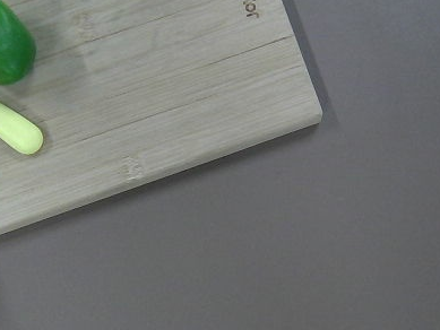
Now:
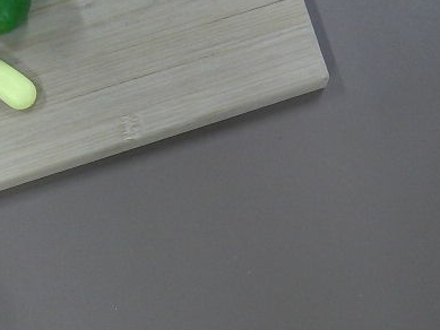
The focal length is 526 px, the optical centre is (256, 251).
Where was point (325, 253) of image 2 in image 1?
[324, 283]
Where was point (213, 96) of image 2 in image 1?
[211, 135]
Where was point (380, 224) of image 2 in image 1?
[377, 253]
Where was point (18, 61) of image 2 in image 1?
[25, 108]
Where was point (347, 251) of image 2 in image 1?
[346, 280]
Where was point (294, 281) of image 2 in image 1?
[295, 311]
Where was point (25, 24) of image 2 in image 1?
[31, 72]
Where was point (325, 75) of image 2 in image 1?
[318, 111]
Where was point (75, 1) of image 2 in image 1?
[78, 49]
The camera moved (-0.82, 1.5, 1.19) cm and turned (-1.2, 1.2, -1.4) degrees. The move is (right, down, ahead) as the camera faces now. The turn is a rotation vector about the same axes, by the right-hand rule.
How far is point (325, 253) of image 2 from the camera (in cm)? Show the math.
Same point in image 1: (324, 283)
Lens distortion: small
With the camera's turn undone = (324, 283) rotated by (1.2, -1.2, 1.4) degrees = (312, 273)
Shift in y = 273 - 253 = 20 px
Pixels from centre = 273 - 251 = 22 px
Depth = (focal length * move down - pixels from centre * move ahead) / shift = (526 * 1.5 - 22 * 1.19) / 20 = (789 - 26.18) / 20 = 762.82 / 20 = 38.1 cm
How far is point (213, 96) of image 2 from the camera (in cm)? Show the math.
Same point in image 1: (211, 135)
Lens distortion: small
With the camera's turn undone = (211, 135) rotated by (1.2, -1.2, 1.4) degrees = (203, 122)
Shift in y = 122 - 96 = 26 px
Pixels from centre = 122 - 251 = -129 px
Depth = (focal length * move down - pixels from centre * move ahead) / shift = (526 * 1.5 - (-129) * 1.19) / 26 = (789 - (-153.51)) / 26 = 942.51 / 26 = 36.3 cm
